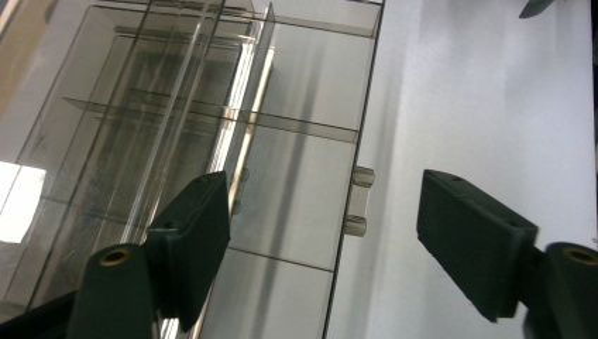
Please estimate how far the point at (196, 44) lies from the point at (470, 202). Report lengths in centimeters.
About 14.8cm.
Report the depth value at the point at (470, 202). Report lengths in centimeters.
About 7.9cm.
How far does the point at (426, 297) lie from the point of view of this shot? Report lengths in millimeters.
About 209mm.
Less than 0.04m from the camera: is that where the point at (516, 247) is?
No.
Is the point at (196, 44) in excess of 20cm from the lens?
No.
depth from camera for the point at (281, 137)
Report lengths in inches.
About 10.0in.
